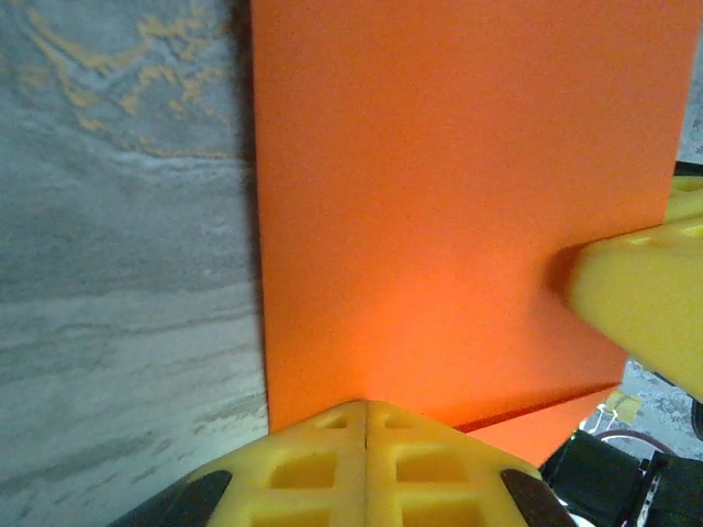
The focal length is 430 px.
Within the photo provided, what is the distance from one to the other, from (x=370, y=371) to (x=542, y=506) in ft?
0.118

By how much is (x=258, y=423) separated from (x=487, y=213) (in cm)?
5.6

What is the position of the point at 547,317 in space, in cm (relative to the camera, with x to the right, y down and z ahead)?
(4.5, 1.3, 10.2)

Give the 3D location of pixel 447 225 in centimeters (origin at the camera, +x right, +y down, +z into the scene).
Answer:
(1.6, -0.7, 7.8)

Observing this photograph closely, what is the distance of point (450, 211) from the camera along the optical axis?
0.254 feet

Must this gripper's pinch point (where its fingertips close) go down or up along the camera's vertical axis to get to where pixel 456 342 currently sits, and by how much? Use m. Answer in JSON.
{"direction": "up", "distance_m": 0.019}

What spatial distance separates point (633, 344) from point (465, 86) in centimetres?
6.4

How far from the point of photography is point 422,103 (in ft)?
0.217

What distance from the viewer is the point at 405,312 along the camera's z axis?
8.0 centimetres

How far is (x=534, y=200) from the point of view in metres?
0.087

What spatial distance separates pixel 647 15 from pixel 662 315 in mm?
60

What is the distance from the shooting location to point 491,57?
70 millimetres

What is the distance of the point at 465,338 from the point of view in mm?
92

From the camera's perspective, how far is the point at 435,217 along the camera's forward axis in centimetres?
7.6

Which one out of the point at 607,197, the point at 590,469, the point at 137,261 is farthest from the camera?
the point at 590,469

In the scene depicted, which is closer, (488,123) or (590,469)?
(488,123)

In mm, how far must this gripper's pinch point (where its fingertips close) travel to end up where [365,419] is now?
16

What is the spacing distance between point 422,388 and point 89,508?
0.198 ft

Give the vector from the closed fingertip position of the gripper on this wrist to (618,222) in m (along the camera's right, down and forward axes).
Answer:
(0.061, -0.045, 0.008)

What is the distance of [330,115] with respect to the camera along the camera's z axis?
58 mm

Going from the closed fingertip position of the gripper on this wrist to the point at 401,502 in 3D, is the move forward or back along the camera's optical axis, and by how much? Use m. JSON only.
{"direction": "back", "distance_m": 0.037}

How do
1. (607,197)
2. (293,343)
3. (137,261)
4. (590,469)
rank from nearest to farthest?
(137,261), (293,343), (607,197), (590,469)

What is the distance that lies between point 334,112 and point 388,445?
52mm

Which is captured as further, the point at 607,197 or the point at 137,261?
the point at 607,197

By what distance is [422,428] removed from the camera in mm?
75

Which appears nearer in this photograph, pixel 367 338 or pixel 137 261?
pixel 137 261

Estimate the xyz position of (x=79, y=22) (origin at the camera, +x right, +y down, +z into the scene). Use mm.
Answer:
(-23, -20, 36)
